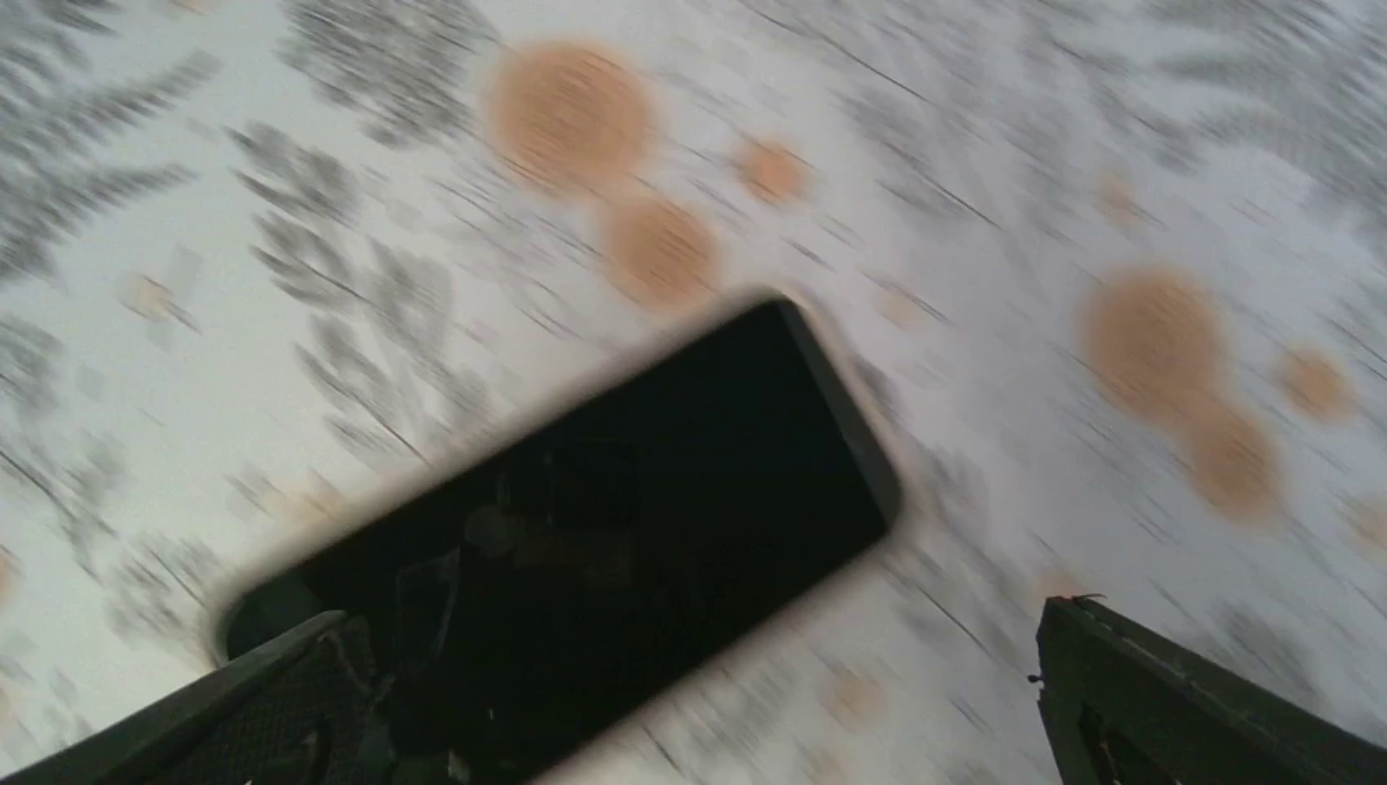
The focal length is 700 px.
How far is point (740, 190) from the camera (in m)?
0.18
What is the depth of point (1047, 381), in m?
0.19
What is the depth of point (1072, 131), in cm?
20.3
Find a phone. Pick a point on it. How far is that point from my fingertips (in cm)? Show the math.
Where the fingertips would meet: pixel (710, 648), depth ~ 9.5 cm
Phone: pixel (574, 565), depth ~ 16.2 cm
Ahead = object depth - fingertip depth = 16.2 - 9.5 = 6.7 cm
Right of the fingertips ~ -3.0 cm
Down from the fingertips ~ 0.4 cm
Straight-line distance = sqrt(ahead**2 + right**2 + down**2) = sqrt(6.7**2 + (-3.0)**2 + 0.4**2) = 7.4 cm
